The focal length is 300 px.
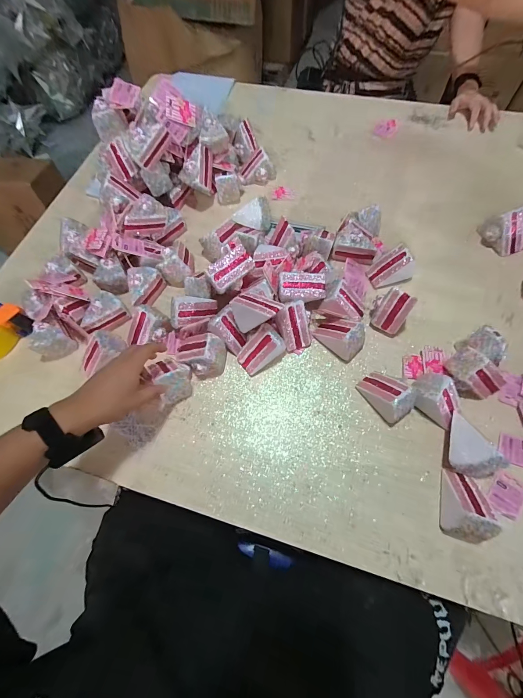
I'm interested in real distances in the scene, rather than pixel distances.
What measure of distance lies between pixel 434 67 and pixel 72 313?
6.938 feet

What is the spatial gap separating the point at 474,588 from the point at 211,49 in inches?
97.80

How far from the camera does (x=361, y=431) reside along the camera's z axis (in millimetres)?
520

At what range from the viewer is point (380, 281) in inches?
24.48

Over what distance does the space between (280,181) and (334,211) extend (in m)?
0.17

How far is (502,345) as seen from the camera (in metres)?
0.51

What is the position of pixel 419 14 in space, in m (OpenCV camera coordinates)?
(0.438, -0.926, 0.820)

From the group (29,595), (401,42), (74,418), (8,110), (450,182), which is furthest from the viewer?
(8,110)

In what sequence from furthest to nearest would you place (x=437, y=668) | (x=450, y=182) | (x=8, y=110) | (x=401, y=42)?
1. (x=8, y=110)
2. (x=401, y=42)
3. (x=450, y=182)
4. (x=437, y=668)

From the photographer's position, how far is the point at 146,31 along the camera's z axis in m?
1.63

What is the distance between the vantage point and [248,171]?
0.75 m

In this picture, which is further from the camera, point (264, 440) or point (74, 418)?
point (264, 440)

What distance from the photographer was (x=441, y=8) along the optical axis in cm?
81.9

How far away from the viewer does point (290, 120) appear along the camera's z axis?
83.6cm

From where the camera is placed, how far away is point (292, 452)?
50.9 centimetres

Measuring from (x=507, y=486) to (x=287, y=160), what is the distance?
855 mm

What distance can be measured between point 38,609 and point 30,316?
1051mm

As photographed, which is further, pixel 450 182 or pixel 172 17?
pixel 172 17

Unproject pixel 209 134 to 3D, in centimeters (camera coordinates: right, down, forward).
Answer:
(-11.8, -48.2, 66.5)

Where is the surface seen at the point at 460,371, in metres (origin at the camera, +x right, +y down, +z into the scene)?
(0.332, 0.037, 0.495)

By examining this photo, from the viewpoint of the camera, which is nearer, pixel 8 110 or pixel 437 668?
pixel 437 668

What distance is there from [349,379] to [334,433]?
0.343 feet

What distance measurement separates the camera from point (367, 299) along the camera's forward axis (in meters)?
0.62
